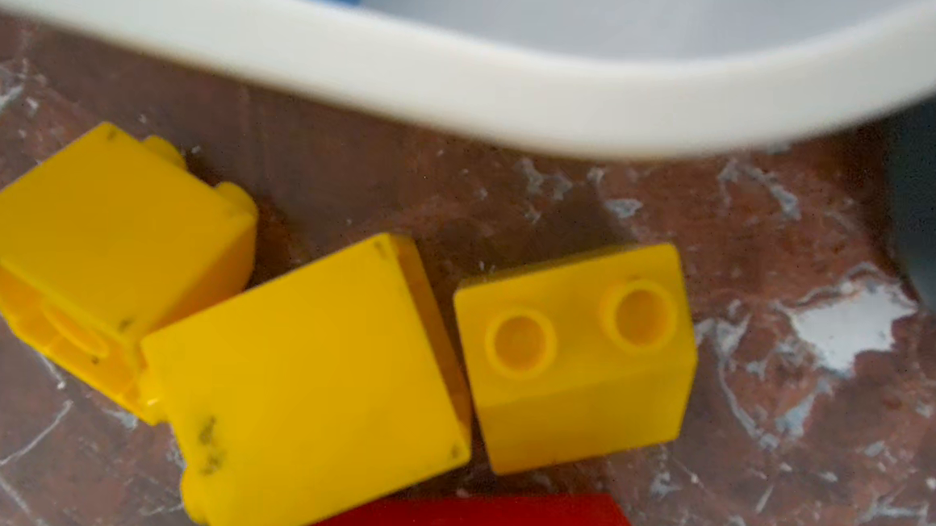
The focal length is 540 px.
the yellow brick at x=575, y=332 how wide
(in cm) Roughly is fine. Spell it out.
three centimetres
